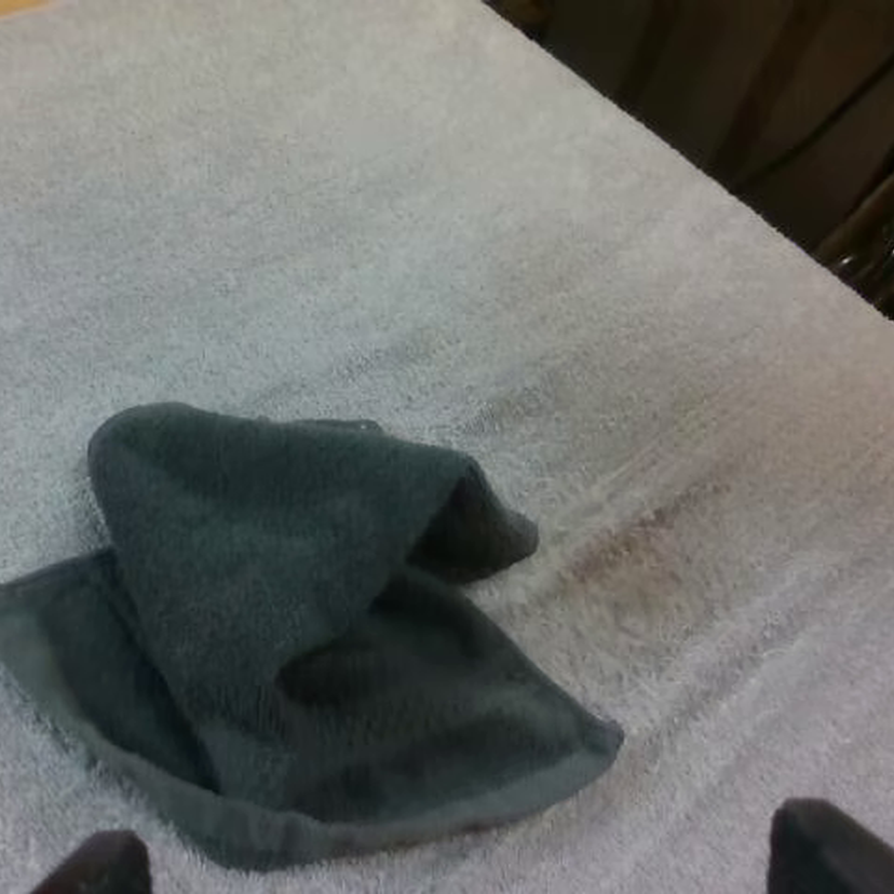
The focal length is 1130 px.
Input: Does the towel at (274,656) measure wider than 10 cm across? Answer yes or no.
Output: yes
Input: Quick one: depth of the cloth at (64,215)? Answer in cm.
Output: 45.9 cm from the camera.
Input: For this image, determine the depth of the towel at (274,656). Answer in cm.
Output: 35.3 cm, roughly.
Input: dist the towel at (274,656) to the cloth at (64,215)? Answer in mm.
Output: Roughly 215 mm.
